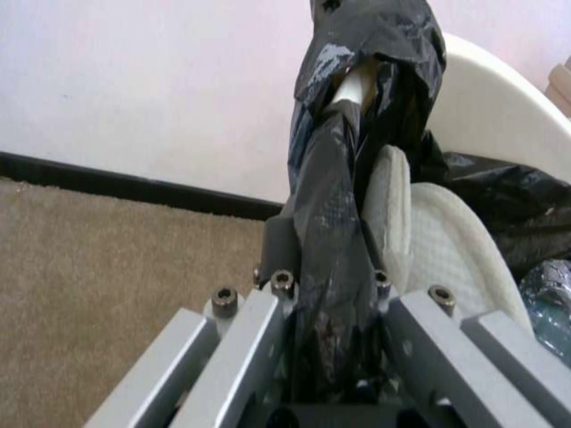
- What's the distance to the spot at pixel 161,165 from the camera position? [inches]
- about 24.5 inches
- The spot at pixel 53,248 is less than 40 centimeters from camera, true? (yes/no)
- no
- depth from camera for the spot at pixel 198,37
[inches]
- about 18.7 inches
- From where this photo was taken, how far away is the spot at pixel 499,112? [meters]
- about 0.169 meters
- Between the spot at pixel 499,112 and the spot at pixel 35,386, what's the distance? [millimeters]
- about 610 millimeters
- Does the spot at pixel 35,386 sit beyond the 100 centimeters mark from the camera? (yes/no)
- no
